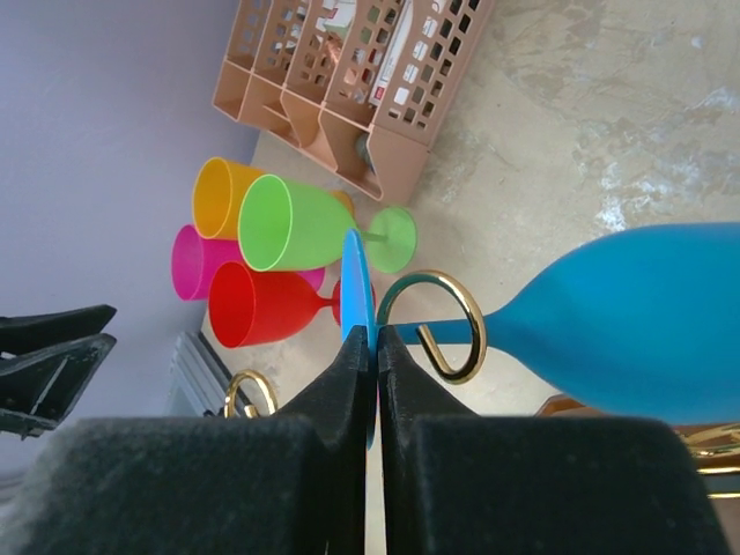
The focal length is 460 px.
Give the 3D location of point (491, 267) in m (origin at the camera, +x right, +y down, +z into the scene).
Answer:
(0.107, -0.015, 0.425)

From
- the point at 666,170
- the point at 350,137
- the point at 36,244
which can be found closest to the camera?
the point at 666,170

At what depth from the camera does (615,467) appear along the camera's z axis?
3.2 centimetres

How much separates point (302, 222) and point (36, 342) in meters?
0.251

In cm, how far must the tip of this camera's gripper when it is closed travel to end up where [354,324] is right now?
1.3

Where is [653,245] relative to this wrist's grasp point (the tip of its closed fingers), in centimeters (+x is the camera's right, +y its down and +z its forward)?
(9.5, -2.9, 0.3)

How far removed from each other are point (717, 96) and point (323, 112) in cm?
33.1

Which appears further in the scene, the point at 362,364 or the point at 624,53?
the point at 624,53

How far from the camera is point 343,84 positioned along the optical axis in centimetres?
46.4

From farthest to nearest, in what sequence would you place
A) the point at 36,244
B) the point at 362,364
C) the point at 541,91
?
the point at 36,244 → the point at 541,91 → the point at 362,364

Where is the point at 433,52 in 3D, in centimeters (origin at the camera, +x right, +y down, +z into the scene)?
(5.3, -22.3, 43.6)

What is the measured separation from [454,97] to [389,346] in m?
0.400

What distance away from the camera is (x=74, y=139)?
590 millimetres

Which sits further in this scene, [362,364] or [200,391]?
[200,391]

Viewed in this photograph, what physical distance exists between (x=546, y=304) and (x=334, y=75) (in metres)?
0.379

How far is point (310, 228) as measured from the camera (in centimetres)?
37.9

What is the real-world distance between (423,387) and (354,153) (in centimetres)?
45.4

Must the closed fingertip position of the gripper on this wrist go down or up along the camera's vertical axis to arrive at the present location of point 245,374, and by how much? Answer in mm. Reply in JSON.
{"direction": "down", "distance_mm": 29}

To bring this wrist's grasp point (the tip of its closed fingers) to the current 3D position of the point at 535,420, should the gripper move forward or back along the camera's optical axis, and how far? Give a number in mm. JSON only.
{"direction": "back", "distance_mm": 115}

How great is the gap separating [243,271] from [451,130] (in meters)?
0.251

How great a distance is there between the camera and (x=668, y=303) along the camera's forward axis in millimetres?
142

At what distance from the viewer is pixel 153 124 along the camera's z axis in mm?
642

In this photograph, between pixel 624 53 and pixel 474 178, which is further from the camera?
pixel 474 178

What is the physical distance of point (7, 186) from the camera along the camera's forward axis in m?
0.571

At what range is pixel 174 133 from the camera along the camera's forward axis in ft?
2.187

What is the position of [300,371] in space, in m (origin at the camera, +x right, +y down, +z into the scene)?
(-0.106, 0.120, 0.619)

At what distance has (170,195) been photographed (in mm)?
710
